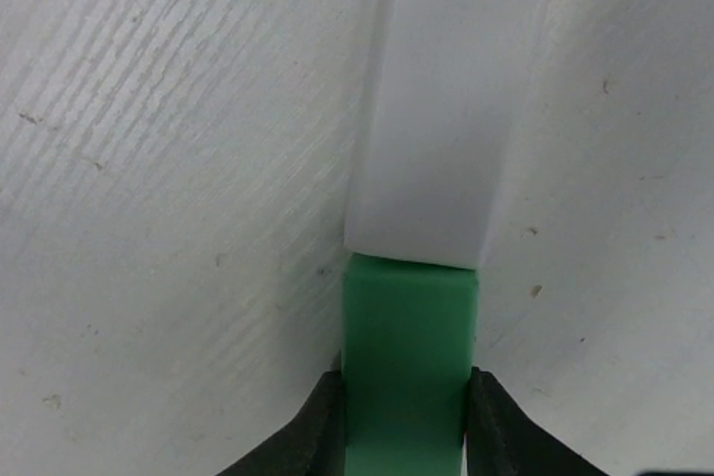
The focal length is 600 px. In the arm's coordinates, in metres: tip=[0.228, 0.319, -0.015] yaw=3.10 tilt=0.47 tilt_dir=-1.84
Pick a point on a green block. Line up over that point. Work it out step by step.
Green block: pixel (407, 334)
Spot straight below the gripper: (412, 369)
Error right in the picture ≈ -0.002 m
Error up in the picture ≈ 0.015 m
Picture right, in the arm's axes = (cos(yaw), sin(yaw)) = (cos(3.10), sin(3.10)) = (-0.999, 0.042)
Picture up, in the arm's axes = (-sin(yaw), cos(yaw)) = (-0.042, -0.999)
Move = error right × picture right + error up × picture up = -0.002 × (-0.999, 0.042) + 0.015 × (-0.042, -0.999) = (0.001, -0.015) m
Goal = tip + move = (0.228, 0.319) + (0.001, -0.015) = (0.229, 0.304) m
Distance to move = √(0.001² + (-0.015)²) = 0.015 m
Lined up already (within 0.02 m)? 0.015 < 0.02, so yes
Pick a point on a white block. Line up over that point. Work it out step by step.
White block: pixel (444, 106)
Spot straight below the gripper: (412, 369)
Error right in the picture ≈ 0.007 m
Error up in the picture ≈ 0.063 m
Picture right, in the arm's axes = (cos(yaw), sin(yaw)) = (cos(3.10), sin(3.10)) = (-0.999, 0.042)
Picture up, in the arm's axes = (-sin(yaw), cos(yaw)) = (-0.042, -0.999)
Move = error right × picture right + error up × picture up = 0.007 × (-0.999, 0.042) + 0.063 × (-0.042, -0.999) = (-0.010, -0.063) m
Goal = tip + move = (0.228, 0.319) + (-0.010, -0.063) = (0.218, 0.256) m
Distance to move = √((-0.010)² + (-0.063)²) = 0.064 m
Lined up already (within 0.02 m)? 0.064 ≥ 0.02, so no
